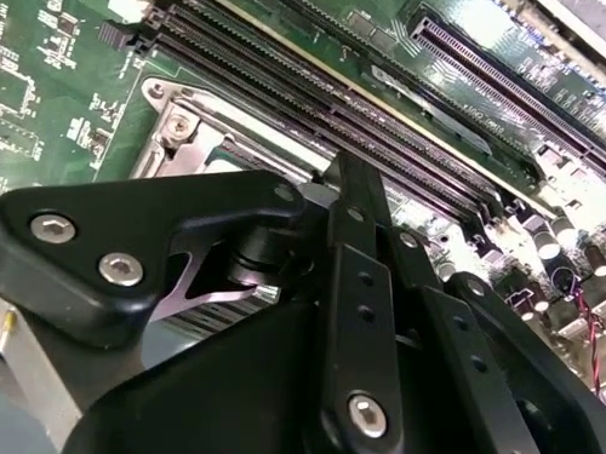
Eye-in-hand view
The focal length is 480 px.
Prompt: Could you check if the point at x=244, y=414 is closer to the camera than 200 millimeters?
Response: Yep.

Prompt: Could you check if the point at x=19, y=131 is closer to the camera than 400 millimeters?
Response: Yep.

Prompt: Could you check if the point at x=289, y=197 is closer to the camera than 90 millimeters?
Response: Nope.

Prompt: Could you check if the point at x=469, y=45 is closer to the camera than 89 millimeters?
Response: Nope.

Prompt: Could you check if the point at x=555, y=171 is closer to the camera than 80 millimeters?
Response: Nope.

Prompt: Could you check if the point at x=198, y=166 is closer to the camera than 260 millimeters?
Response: Yep.

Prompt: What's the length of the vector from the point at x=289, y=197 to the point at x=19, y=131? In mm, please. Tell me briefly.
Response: 125 millimeters

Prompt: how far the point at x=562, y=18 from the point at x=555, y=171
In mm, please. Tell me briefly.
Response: Around 111 millimeters, point to point.

